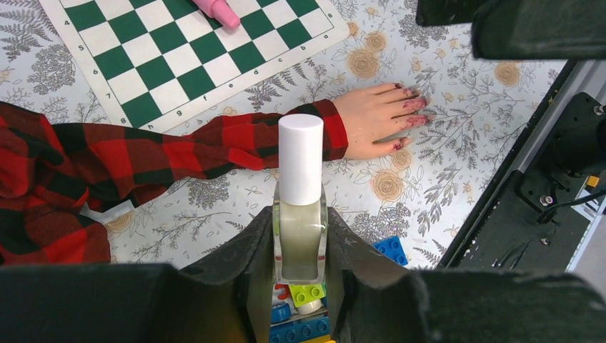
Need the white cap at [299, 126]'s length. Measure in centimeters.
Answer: 3.2 centimeters
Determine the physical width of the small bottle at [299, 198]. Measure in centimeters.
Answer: 1.9 centimeters
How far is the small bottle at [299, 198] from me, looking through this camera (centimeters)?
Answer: 11.1 centimeters
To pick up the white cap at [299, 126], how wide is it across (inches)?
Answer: 0.6 inches
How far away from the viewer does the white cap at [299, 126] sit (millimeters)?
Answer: 101 millimeters
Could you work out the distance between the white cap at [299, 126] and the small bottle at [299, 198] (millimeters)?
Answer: 26 millimeters
